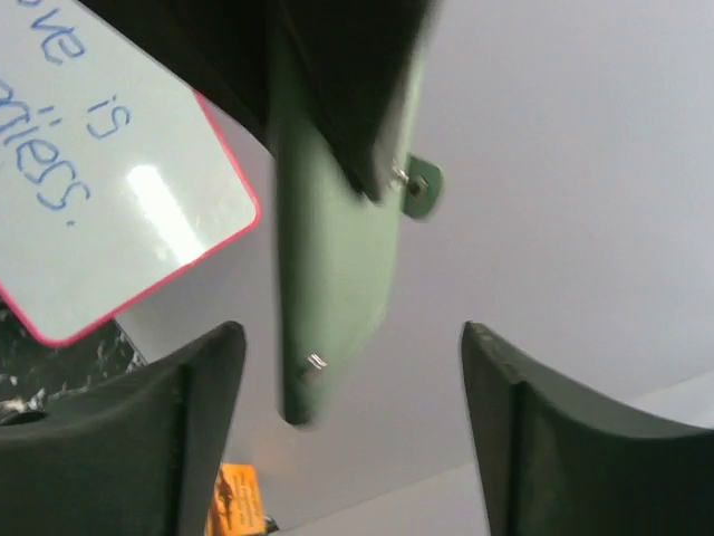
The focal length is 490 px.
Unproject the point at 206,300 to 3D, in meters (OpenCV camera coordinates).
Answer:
(-0.221, 0.049, 0.721)

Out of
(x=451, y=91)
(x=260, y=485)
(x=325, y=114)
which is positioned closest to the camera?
(x=325, y=114)

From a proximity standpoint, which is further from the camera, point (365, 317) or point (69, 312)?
point (69, 312)

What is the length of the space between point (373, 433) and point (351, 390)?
0.09 metres

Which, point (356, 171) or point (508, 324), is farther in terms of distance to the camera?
point (508, 324)

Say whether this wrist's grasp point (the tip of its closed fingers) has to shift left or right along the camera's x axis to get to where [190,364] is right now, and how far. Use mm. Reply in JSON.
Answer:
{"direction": "left", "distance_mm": 33}

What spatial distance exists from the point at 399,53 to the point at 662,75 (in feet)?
2.35

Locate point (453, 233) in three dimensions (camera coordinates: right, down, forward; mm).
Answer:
(139, -49, 690)

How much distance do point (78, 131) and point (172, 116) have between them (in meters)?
0.10

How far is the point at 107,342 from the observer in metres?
0.65

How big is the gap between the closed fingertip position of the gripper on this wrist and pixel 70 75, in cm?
53.0

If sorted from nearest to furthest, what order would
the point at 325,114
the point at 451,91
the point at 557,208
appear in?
1. the point at 325,114
2. the point at 451,91
3. the point at 557,208

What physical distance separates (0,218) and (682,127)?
0.82m

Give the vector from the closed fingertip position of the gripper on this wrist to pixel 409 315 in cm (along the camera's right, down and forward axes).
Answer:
(8.3, 5.3, 58.6)

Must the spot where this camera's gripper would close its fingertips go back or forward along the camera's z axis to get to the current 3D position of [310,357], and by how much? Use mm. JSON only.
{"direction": "back", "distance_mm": 41}

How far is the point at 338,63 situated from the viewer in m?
0.07

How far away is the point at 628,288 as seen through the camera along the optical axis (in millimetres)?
713

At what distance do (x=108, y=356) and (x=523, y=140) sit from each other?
2.038 ft

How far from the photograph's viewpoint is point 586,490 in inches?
2.38

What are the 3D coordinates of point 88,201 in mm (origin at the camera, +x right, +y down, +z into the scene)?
(-290, -72, 532)

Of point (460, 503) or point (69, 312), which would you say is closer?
point (69, 312)

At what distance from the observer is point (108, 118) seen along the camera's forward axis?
54.4cm

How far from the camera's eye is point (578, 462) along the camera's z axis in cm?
6.3

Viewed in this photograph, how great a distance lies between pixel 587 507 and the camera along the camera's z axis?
61 millimetres

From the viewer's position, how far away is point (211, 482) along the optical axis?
0.386 feet

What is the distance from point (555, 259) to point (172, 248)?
52.5 centimetres

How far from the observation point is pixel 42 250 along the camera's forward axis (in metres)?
0.51
